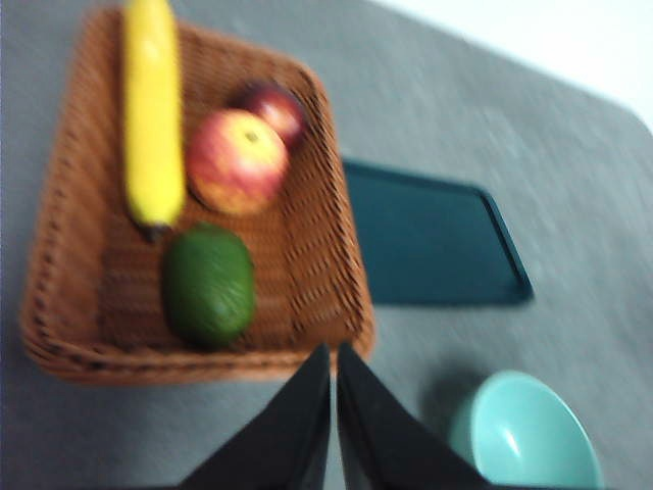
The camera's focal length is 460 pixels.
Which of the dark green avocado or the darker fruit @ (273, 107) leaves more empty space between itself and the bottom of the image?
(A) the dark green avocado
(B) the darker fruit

B

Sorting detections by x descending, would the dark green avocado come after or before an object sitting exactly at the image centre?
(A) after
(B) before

A

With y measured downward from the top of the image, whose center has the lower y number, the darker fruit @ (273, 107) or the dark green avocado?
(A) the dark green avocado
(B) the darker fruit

B

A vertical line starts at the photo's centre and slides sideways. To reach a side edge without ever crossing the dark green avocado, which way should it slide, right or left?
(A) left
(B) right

B

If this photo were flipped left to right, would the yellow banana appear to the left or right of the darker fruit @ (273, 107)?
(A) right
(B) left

A

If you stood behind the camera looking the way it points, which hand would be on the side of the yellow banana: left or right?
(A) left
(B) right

A

